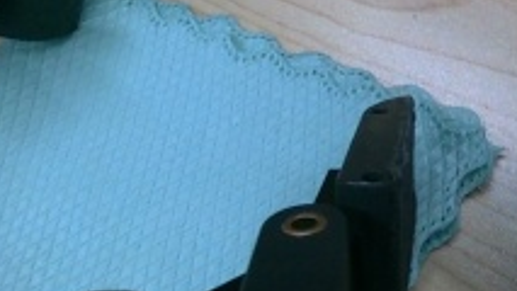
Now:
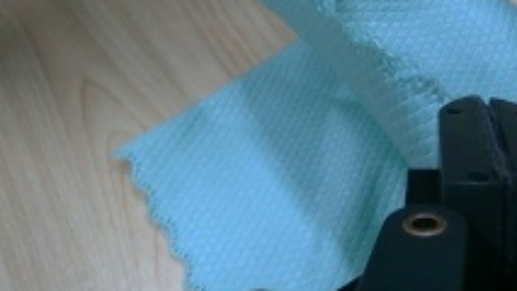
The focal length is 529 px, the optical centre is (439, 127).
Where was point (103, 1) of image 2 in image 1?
out of view
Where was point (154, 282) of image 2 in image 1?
out of view
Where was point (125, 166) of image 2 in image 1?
out of view
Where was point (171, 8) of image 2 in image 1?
out of view
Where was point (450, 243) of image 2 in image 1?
on the gripper
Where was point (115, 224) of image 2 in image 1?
out of view
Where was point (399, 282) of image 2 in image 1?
on the gripper
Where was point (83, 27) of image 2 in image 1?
out of view
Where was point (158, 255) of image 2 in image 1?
out of view
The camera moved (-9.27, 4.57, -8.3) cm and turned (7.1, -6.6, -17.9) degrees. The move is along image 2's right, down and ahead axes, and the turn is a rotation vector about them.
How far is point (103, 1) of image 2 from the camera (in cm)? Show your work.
Same point in image 1: out of view, so can't triangulate
Depth by eye ≈ 23.0 cm
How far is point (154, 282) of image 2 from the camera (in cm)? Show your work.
Same point in image 1: out of view, so can't triangulate
Depth by eye ≈ 16.2 cm
